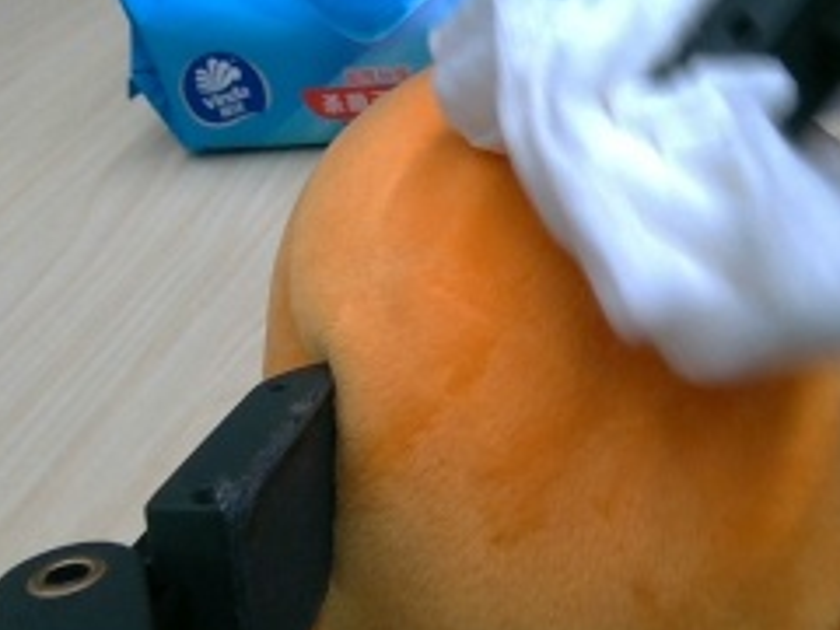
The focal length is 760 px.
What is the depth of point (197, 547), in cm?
6.3
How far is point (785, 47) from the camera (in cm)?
7.3
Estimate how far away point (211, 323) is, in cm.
25.3
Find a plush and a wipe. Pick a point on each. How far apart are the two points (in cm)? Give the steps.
Plush: pixel (607, 614), depth: about 7.6 cm
Wipe: pixel (726, 229), depth: about 6.8 cm
Gap in the image plane: about 3.9 cm
Depth gap = 7.6 - 6.8 = 0.8 cm
Distance = sqrt(gap in the image plane^2 + depth gap^2) = sqrt(3.9^2 + 0.8^2) = 4.0 cm
